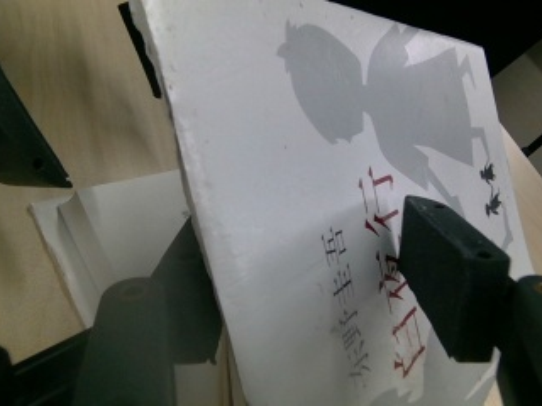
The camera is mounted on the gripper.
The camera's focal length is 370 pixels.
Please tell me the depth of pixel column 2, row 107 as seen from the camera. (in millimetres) Close to 90 mm.
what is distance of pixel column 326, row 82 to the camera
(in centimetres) That's 9.1 cm.
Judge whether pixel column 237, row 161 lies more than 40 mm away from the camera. yes
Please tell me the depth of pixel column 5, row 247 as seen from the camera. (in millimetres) I'd estimate 124 mm.
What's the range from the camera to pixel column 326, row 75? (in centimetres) Depth: 9.1 cm.
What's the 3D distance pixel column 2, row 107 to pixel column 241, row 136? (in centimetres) About 6.2 cm, straight-line.
